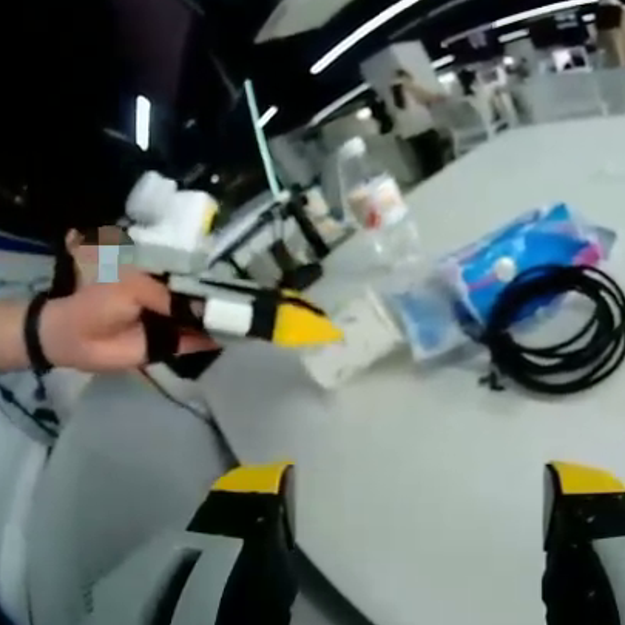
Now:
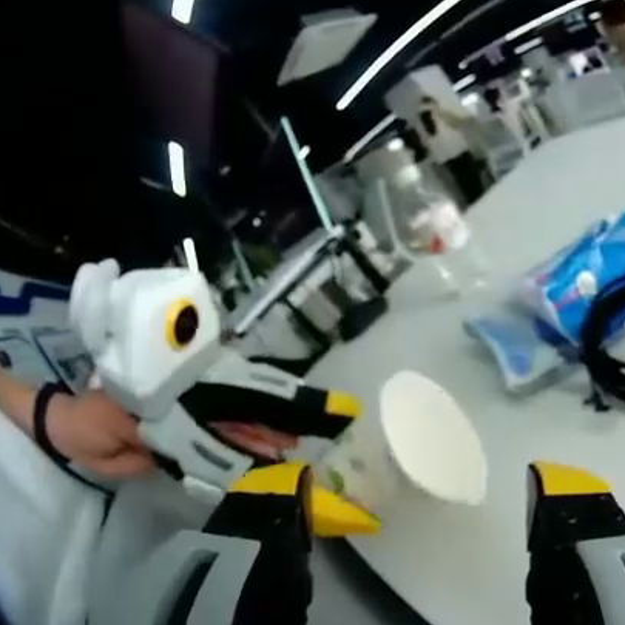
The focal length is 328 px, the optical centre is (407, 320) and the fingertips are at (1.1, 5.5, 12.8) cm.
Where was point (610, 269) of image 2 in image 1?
[532, 258]
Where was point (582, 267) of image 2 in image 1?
[502, 253]
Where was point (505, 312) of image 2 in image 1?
[426, 288]
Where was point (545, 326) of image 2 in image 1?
[459, 305]
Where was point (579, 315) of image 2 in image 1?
[490, 298]
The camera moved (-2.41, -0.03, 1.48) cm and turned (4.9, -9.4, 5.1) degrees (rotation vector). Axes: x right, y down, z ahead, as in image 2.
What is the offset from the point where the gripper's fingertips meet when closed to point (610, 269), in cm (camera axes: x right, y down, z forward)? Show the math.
In image 1: (532, 258)
Lens distortion: too large to triangulate
Depth ≈ 23.4 cm
Right of the camera ≈ 16.9 cm
Down from the camera ≈ -4.3 cm
From the fingertips = (right, down, depth) − fingertips = (16.9, -4.3, 23.4) − (1.1, 5.5, 12.8) = (15.8, -9.8, 10.6) cm
Would closing now pinch that exact spot? no
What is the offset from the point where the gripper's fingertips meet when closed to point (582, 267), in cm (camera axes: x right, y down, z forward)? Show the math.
In image 1: (502, 253)
Lens distortion: too large to triangulate
Depth ≈ 23.7 cm
Right of the camera ≈ 14.2 cm
Down from the camera ≈ -4.3 cm
From the fingertips = (right, down, depth) − fingertips = (14.2, -4.3, 23.7) − (1.1, 5.5, 12.8) = (13.1, -9.8, 10.9) cm
Would closing now pinch that exact spot? no
